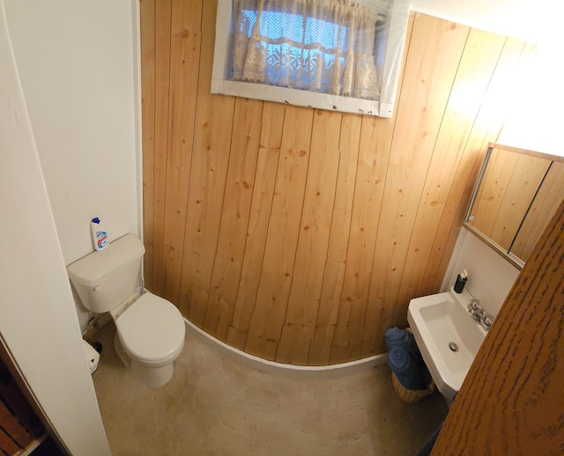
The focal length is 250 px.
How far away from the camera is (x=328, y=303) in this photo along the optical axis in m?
1.62

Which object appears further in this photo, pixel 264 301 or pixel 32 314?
pixel 264 301

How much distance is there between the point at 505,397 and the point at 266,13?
1.43 meters

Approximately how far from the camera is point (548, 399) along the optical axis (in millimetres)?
283

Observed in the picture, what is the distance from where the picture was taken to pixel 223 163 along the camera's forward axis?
140 cm

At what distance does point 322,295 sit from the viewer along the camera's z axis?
5.24ft

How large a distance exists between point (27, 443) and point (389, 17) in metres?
2.08

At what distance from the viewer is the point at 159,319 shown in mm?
1594

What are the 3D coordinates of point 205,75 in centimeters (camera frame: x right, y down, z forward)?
(-39, -77, 128)

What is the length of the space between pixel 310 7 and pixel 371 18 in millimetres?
275

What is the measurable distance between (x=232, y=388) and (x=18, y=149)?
1731 mm

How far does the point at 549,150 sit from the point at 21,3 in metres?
2.36

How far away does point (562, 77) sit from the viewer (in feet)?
3.78

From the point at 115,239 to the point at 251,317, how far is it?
1.05 m

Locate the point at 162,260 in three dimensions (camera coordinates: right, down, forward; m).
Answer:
(-0.89, 0.24, 1.87)

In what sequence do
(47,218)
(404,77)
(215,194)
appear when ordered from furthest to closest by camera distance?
(215,194) > (404,77) > (47,218)

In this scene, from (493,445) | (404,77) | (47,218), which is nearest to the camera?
(493,445)

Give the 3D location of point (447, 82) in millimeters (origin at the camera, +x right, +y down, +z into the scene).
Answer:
(784, -692, 1196)

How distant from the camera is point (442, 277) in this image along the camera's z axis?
1.75m

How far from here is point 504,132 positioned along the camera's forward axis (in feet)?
4.41

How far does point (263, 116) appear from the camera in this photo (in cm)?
126

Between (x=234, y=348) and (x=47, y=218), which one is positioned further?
(x=234, y=348)

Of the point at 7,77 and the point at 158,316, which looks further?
the point at 158,316
